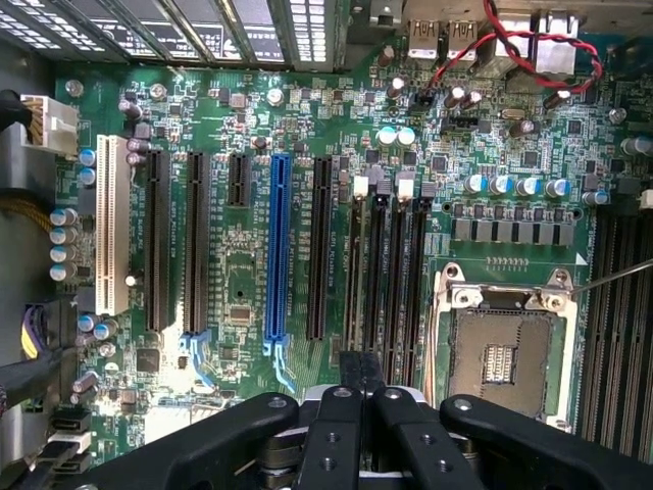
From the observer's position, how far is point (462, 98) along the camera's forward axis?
0.626 ft

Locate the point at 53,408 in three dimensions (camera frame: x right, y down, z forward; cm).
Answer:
(-14.0, 8.2, 20.4)

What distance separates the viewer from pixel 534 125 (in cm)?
19.6

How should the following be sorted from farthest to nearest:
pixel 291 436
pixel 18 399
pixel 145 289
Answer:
1. pixel 145 289
2. pixel 18 399
3. pixel 291 436

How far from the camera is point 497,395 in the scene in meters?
0.206

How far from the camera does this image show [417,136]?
198mm

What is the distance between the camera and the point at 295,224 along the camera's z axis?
201 millimetres

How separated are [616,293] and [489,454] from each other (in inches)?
6.04

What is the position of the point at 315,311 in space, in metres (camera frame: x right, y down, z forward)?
(-0.005, 0.031, 0.199)

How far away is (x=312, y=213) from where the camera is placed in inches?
7.72

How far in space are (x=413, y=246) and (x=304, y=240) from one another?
0.178 feet

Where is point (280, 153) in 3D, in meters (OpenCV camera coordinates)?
(-0.022, -0.048, 0.199)

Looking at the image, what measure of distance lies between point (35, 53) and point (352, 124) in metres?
0.153

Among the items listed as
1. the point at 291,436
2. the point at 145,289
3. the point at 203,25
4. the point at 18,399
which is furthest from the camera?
the point at 145,289

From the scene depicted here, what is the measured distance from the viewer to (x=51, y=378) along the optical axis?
15.6cm

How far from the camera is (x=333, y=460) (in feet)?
0.255

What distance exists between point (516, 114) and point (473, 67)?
0.031m

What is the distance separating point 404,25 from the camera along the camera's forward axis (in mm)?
180

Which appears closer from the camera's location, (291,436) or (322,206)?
(291,436)

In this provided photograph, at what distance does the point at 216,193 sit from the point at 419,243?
0.104 meters

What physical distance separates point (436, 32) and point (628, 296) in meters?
0.162

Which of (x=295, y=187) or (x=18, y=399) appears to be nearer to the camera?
(x=18, y=399)

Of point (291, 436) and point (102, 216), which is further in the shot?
point (102, 216)
